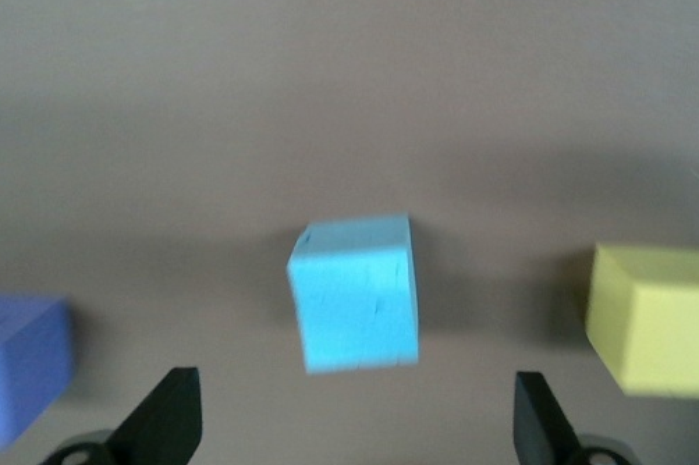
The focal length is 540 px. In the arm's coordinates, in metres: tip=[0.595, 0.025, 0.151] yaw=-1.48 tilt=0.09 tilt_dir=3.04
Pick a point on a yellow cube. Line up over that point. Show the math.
Yellow cube: at (674, 318)
Where the gripper would land: (376, 267)
Offset right in the picture ≈ 0.148 m
Offset up in the picture ≈ -0.028 m
Picture right, in the arm's axes = (cos(yaw), sin(yaw)) = (cos(-1.48), sin(-1.48)) = (0.091, -0.996)
Picture up, in the arm's axes = (-sin(yaw), cos(yaw)) = (0.996, 0.091)
Move = offset right * picture right + offset up * picture up = 0.148 * (0.091, -0.996) + (-0.028) * (0.996, 0.091) = (-0.014, -0.150) m
Target = tip + move = (0.595, 0.025) + (-0.014, -0.150) = (0.581, -0.125) m
Distance to move = sqrt((-0.014)^2 + (-0.150)^2) = 0.151 m
Already lined up (within 0.02 m)? 0.151 >= 0.02, so no
